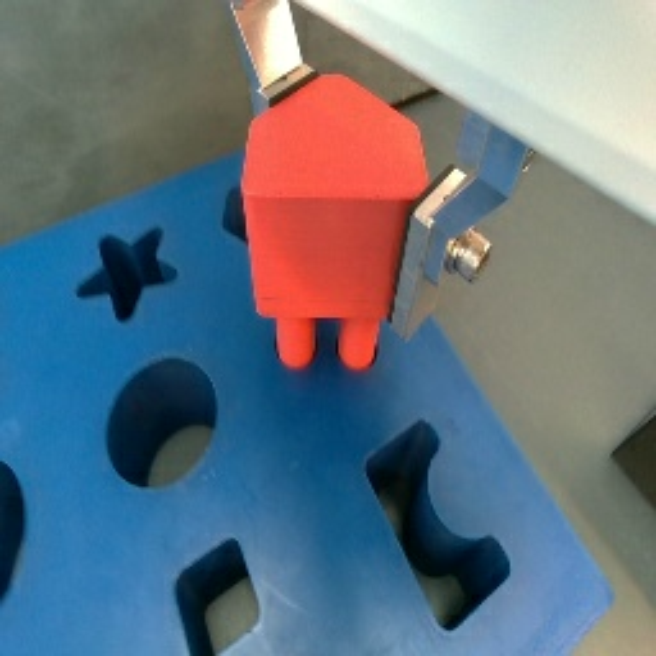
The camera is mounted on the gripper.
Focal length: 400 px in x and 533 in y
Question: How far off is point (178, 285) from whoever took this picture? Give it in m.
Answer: Roughly 0.188 meters.

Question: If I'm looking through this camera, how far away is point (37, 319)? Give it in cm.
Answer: Roughly 17.7 centimeters.

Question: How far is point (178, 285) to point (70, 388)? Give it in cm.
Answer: Roughly 5.5 centimeters.

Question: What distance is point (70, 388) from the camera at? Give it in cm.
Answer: Roughly 16.2 centimeters.

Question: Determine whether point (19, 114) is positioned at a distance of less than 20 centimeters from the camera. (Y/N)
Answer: N.

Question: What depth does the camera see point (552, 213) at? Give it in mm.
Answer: Roughly 295 millimeters.

